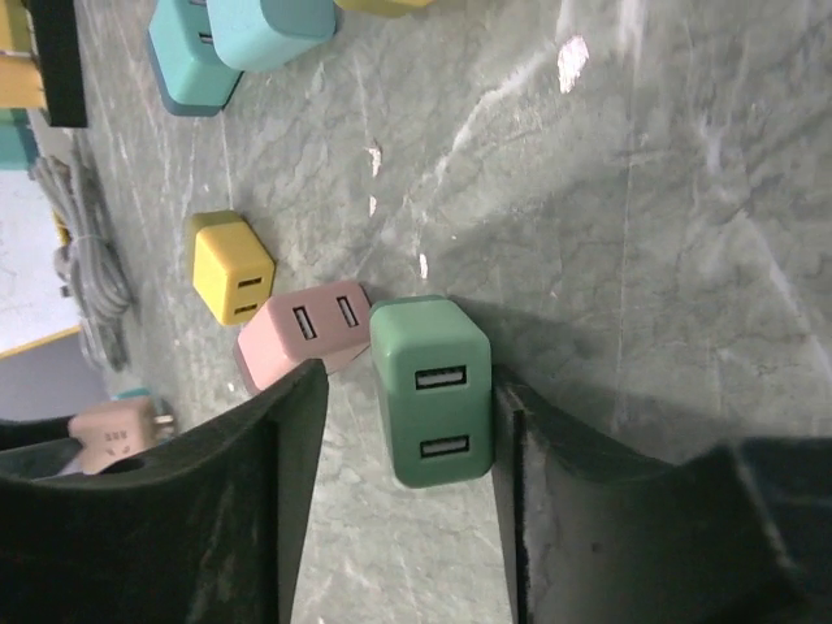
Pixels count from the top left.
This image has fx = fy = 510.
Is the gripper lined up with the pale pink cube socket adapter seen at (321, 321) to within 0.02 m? no
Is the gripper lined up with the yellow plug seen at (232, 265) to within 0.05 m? no
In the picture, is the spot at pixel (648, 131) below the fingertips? no
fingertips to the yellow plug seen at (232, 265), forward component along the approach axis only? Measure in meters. about 0.082 m
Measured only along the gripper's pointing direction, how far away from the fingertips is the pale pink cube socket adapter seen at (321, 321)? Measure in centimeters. about 2.8 cm
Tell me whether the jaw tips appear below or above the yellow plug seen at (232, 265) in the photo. below
